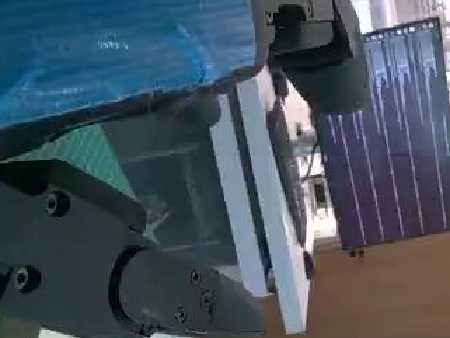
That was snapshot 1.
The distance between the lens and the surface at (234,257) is 5.4 ft.
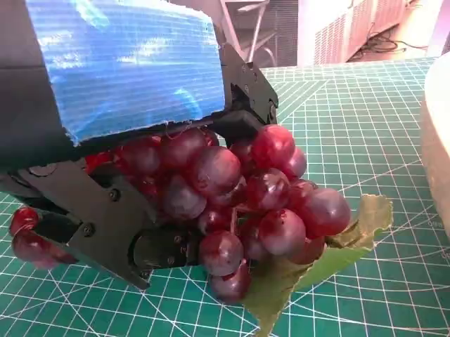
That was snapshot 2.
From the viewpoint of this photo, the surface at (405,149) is 0.6 ft away.
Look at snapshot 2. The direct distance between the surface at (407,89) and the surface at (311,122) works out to 0.3 ft.
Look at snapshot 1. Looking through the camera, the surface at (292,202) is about 5.1 ft away.
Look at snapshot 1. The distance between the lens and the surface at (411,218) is 4.8 ft.
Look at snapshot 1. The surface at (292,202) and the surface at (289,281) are 0.8 ft apart.
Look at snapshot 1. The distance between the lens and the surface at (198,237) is 5.8 ft.
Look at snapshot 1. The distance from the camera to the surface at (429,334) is 11.8 ft.
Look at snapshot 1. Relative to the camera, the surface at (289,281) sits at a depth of 4.6 ft.
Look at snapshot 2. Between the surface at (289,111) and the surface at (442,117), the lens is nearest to the surface at (442,117).
